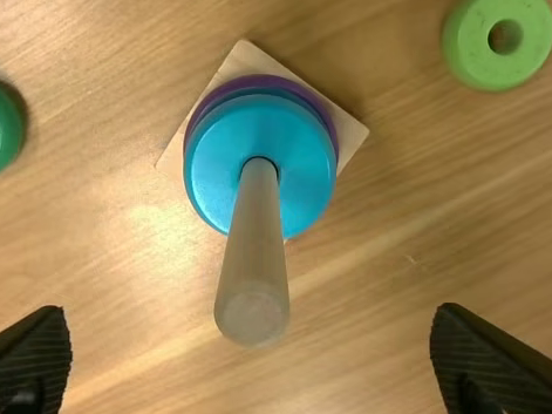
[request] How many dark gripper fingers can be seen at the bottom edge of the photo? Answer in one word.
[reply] Two
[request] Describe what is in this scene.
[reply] A wooden peg on a square base stands on a wood-grain surface, with blue and purple rings stacked on it. A green ring lies at the upper right, and part of another green object shows at the left edge. Parts of a dark gripper are visible at the bottom.
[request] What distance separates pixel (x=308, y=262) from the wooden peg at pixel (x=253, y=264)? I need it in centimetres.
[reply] 19.7 cm
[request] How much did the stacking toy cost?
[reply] I can't tell its price from the photo.
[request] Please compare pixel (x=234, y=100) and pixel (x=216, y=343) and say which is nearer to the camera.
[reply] pixel (x=234, y=100)
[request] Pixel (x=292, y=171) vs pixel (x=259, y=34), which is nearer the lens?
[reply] pixel (x=292, y=171)
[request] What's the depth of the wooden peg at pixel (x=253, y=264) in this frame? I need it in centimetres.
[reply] 9.1 cm
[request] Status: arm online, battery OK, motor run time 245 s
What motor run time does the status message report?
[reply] The reported motor run time is 245 s.
